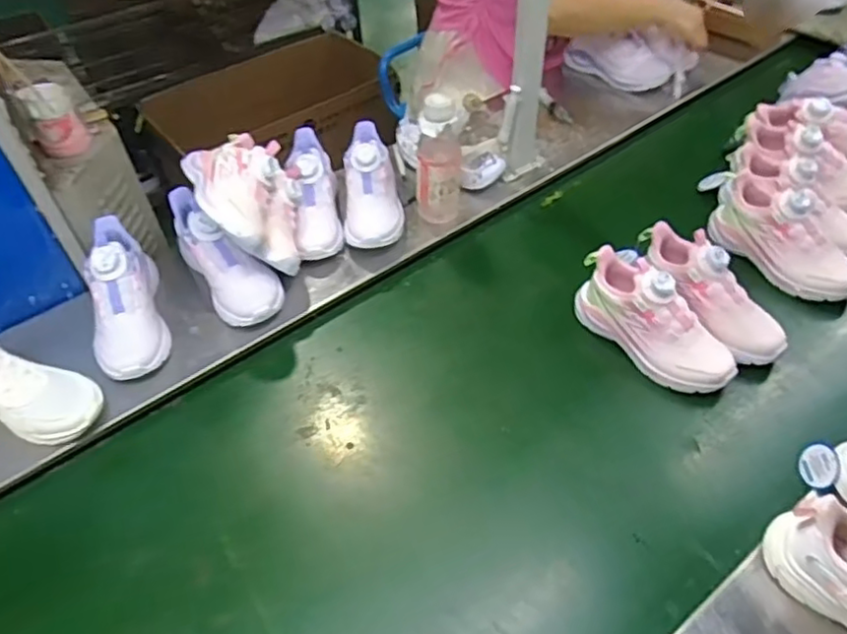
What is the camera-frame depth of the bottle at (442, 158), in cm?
94.0
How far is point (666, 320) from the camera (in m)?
0.79
